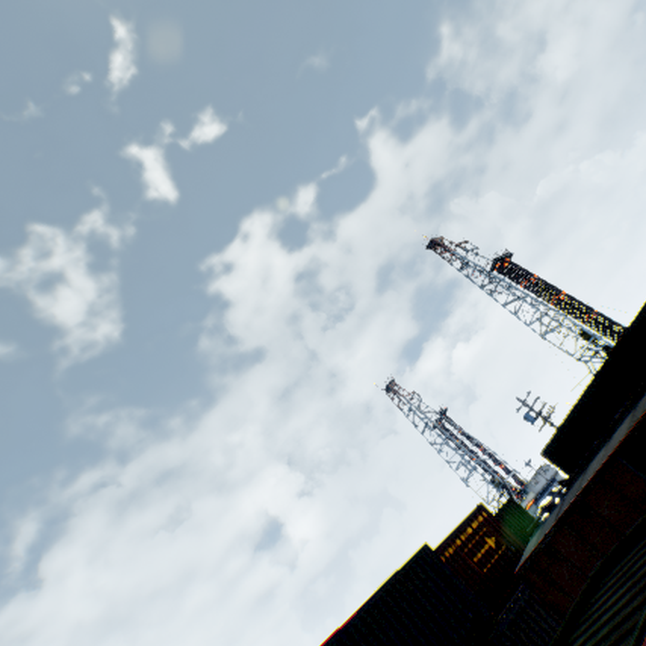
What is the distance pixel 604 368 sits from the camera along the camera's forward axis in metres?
25.9

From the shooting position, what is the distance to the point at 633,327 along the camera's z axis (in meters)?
24.2

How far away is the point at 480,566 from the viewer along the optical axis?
65.7 ft

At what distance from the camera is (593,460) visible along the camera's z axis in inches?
485

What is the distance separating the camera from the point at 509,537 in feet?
70.0

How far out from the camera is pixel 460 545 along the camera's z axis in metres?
20.6

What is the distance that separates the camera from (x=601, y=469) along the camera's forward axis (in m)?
11.2
